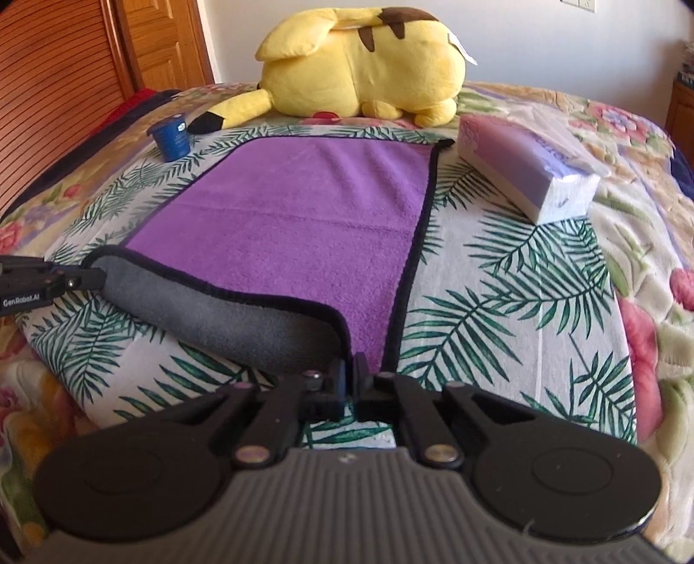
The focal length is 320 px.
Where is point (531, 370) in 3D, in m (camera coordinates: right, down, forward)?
(0.112, 0.053, 0.169)

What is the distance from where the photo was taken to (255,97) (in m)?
0.498

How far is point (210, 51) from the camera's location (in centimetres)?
136.9

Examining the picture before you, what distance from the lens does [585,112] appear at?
521 millimetres

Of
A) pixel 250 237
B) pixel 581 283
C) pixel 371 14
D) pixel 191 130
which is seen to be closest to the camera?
pixel 581 283

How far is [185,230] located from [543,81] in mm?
1552

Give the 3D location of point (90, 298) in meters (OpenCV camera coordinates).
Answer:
(-0.254, 0.014, 0.240)

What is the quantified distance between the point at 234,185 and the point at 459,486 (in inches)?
14.10

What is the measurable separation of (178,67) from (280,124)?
4.558 feet

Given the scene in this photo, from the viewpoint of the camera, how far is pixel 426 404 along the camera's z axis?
3.03 inches

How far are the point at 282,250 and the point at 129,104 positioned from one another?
2.803ft

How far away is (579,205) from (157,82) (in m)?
1.752

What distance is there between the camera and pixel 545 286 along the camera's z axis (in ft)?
0.698

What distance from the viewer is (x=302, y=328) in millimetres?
158

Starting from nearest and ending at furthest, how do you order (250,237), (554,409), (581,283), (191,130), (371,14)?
(554,409), (581,283), (250,237), (371,14), (191,130)

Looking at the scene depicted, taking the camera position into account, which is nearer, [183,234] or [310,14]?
[183,234]

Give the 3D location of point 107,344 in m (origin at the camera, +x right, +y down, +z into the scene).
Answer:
(-0.192, 0.048, 0.199)

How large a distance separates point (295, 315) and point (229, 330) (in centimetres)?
5.2

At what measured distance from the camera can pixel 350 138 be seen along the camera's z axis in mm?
397

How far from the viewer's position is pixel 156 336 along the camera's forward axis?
0.677 feet

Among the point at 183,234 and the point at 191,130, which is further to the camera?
the point at 191,130

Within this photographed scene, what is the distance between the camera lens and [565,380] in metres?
0.161

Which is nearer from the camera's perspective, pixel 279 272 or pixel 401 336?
pixel 401 336
